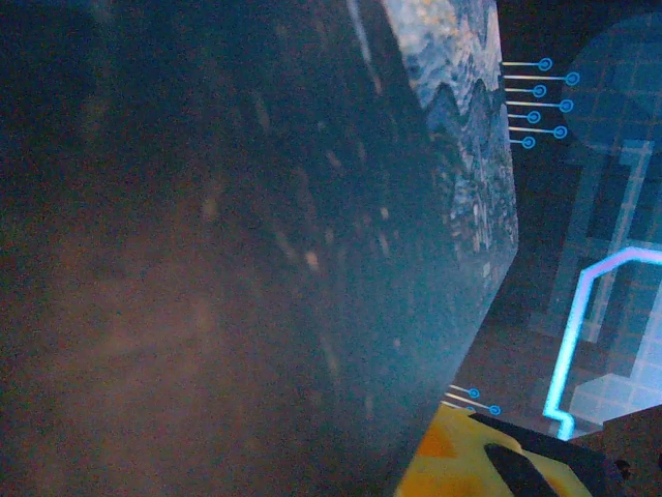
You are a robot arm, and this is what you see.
Measured from the camera, the closer of the surface at x=558, y=429 and the surface at x=649, y=236 is the surface at x=649, y=236.
In this image, the depth of the surface at x=529, y=88 is roughly 59 centimeters.
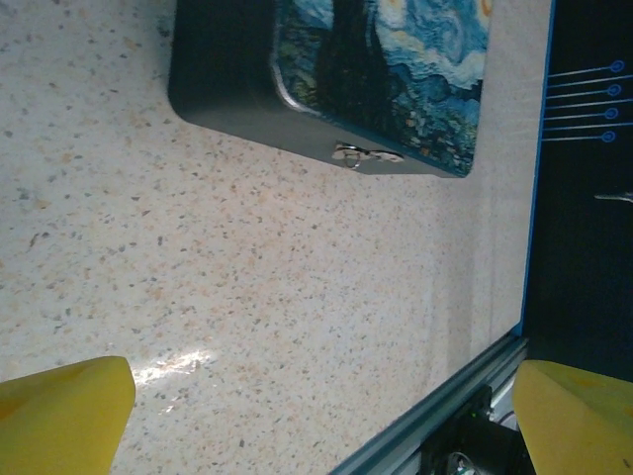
Measured from the camera, the closer of the surface at x=338, y=164 and the surface at x=414, y=331 is the surface at x=338, y=164.
In this image, the depth of the surface at x=30, y=334 is roughly 14 centimeters.
